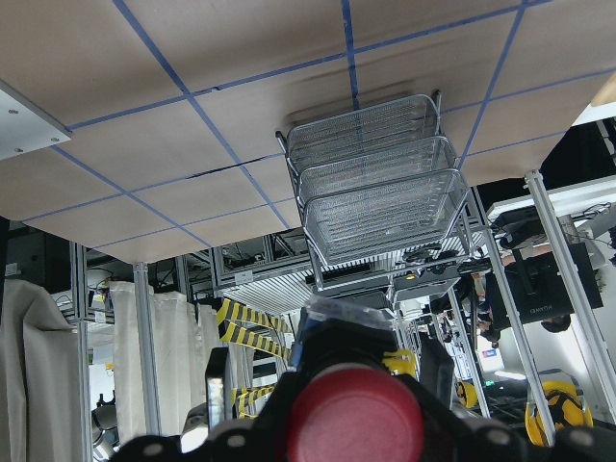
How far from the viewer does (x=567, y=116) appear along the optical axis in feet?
3.103

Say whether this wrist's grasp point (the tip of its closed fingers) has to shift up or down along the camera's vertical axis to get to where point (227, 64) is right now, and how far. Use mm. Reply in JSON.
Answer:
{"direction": "up", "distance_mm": 282}

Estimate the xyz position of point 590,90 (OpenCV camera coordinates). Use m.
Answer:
(0.537, -0.273, 0.854)

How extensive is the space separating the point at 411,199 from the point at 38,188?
67.1 centimetres

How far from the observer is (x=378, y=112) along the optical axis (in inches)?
30.06

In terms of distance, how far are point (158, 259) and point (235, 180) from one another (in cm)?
54.5

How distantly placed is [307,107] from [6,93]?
415mm

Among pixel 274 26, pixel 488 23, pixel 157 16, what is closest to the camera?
pixel 157 16

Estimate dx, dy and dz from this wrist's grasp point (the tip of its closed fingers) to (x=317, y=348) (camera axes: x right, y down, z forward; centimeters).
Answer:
(-1.0, -1.4, 0.9)

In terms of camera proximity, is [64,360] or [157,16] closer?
[157,16]

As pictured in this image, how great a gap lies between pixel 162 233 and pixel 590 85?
100.0cm

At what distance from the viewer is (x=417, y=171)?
76.6 cm

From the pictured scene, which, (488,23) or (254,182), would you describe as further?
(254,182)

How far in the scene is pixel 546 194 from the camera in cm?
121.0

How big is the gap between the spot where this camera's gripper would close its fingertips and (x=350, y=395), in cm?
3.7

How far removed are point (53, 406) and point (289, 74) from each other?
196.0 centimetres

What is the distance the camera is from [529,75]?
765mm

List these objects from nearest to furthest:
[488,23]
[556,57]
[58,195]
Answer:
[488,23] < [556,57] < [58,195]

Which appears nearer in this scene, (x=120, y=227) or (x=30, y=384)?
(x=120, y=227)

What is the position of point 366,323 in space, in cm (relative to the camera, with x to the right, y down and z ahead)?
(2.2, 3.7, 17.9)

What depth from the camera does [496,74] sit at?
74.2 centimetres

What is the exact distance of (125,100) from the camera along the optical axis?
626 millimetres

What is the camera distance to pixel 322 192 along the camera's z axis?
0.777m

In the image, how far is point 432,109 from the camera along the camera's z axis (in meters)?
0.752

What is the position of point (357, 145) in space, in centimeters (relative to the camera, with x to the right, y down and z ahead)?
(8.6, -16.0, 82.2)

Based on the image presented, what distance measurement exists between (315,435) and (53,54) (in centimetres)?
56.8

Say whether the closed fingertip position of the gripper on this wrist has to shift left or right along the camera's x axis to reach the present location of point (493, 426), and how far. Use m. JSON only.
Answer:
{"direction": "right", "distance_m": 0.033}
